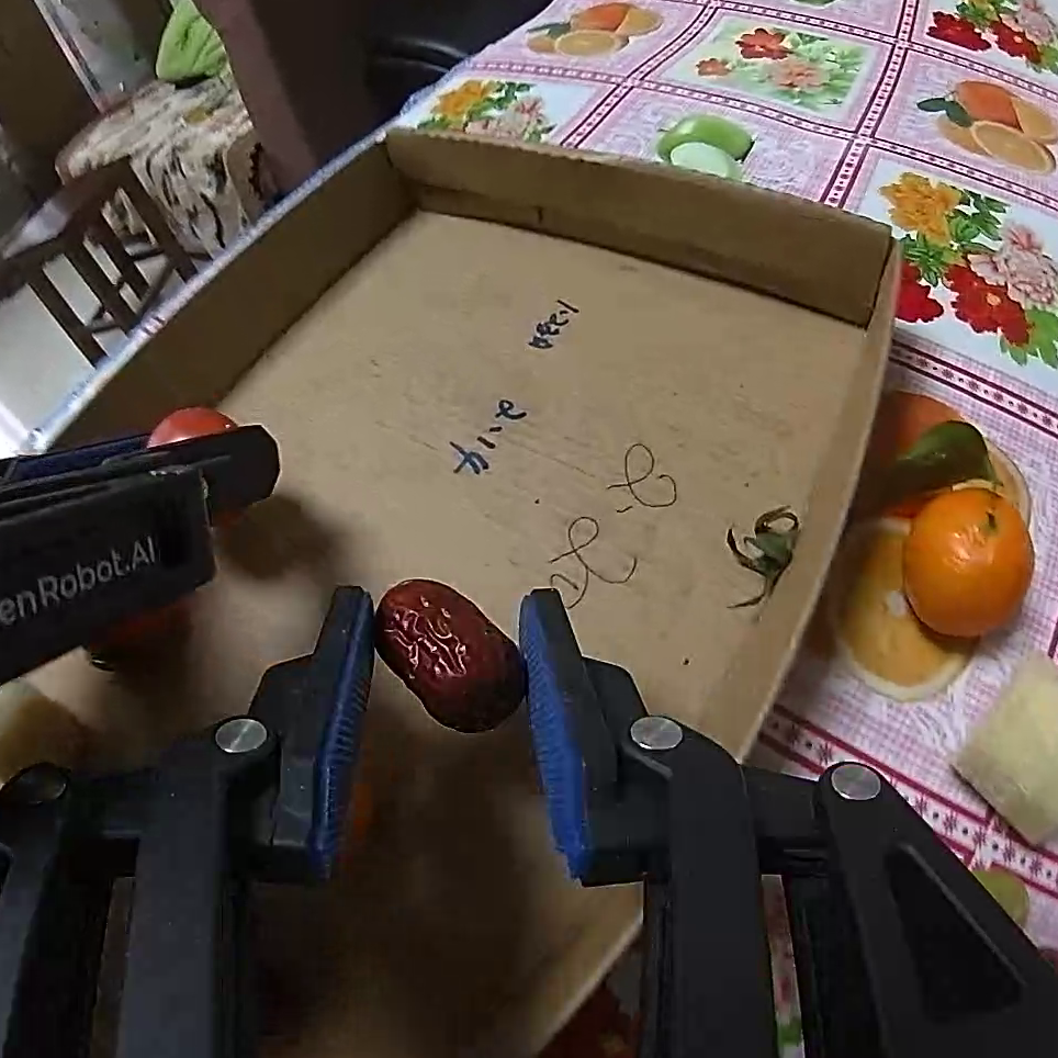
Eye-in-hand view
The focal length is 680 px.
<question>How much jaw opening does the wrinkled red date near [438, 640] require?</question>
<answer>approximately 1.8 centimeters</answer>
